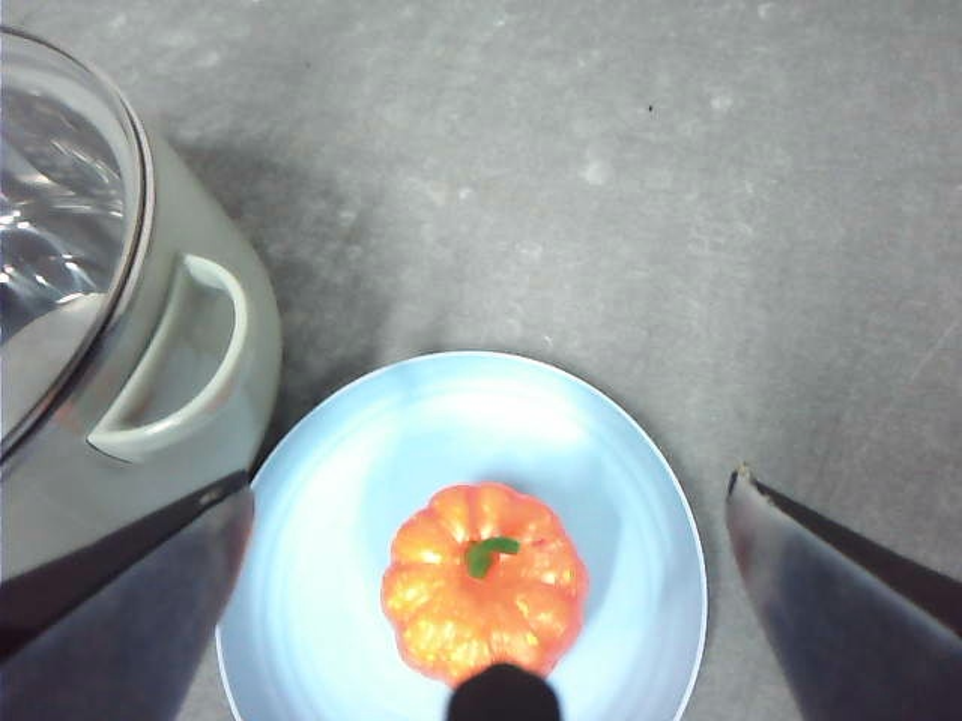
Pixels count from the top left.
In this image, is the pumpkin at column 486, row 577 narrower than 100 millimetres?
Yes.
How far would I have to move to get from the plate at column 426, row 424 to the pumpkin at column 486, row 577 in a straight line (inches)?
3.8 inches
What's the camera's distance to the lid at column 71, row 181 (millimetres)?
307 millimetres or so.
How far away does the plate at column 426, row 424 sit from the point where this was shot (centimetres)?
Maybe 32.3 centimetres.
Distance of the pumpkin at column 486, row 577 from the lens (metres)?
Somewhere near 0.244 metres.
